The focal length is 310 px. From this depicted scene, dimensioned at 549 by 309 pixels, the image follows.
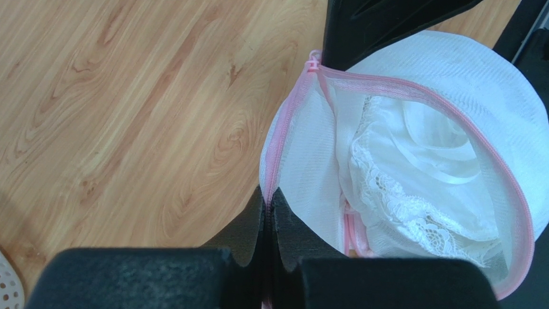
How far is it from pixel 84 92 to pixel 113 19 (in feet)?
0.298

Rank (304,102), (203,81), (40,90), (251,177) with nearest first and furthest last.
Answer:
(304,102) → (251,177) → (203,81) → (40,90)

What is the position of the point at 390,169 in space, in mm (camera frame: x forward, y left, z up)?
(217, -82, -11)

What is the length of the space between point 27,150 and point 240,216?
35.3 cm

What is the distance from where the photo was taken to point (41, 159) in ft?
1.090

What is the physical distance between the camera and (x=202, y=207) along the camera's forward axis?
30.0 cm

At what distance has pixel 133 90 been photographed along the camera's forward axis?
0.329 metres

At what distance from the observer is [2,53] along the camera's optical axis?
0.361 meters

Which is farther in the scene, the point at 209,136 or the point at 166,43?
the point at 166,43

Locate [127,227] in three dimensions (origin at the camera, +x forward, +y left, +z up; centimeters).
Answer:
(30.7, 14.9, -7.3)

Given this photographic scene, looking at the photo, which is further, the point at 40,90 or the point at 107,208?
the point at 40,90

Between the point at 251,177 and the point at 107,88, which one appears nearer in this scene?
the point at 251,177

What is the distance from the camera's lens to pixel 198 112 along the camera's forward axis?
315 millimetres

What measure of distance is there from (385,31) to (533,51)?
8.63 inches

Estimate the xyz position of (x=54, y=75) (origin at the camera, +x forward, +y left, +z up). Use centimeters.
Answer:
(34.6, 25.2, 9.0)

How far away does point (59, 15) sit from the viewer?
35.7 centimetres

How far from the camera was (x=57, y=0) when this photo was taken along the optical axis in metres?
0.361

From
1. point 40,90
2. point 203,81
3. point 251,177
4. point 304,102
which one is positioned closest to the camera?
point 304,102

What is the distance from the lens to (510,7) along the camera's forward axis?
28.9 cm

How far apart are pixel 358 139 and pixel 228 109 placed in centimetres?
14.6

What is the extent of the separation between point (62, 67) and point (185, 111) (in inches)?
6.45

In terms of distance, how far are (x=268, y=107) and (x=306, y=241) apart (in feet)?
0.766

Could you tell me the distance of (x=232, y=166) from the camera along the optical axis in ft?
0.991
